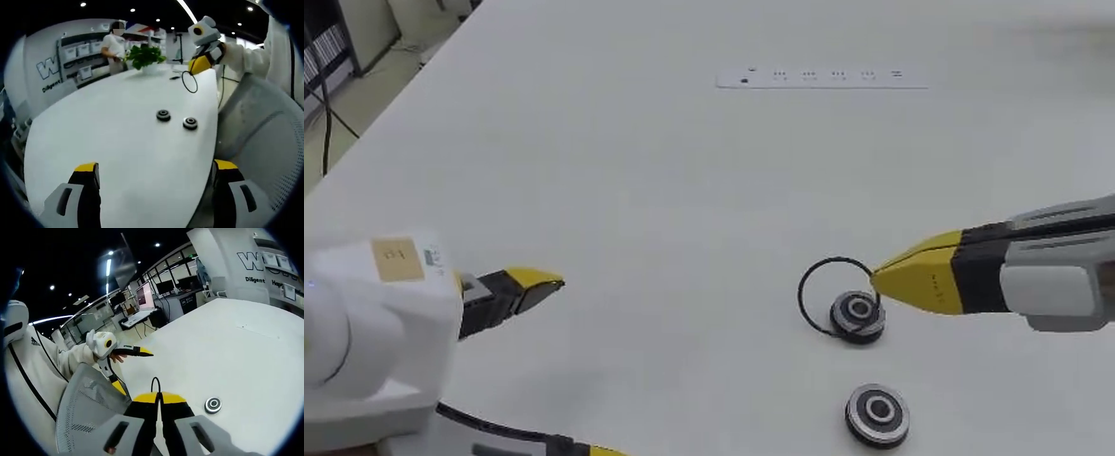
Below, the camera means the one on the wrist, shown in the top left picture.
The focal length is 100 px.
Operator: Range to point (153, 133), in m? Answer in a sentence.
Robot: Point (153, 133) lies at roughly 0.263 meters from the camera.
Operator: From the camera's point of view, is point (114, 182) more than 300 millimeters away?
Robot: no
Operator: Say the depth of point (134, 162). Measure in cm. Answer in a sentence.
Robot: The distance between the lens and point (134, 162) is 19.2 centimeters.
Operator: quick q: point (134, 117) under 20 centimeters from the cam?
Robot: no
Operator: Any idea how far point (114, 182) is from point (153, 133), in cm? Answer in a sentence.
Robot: Point (114, 182) and point (153, 133) are 15.6 centimeters apart.
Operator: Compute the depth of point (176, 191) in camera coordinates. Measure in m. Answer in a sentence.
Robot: Along the camera's viewing axis, point (176, 191) is 0.136 meters out.
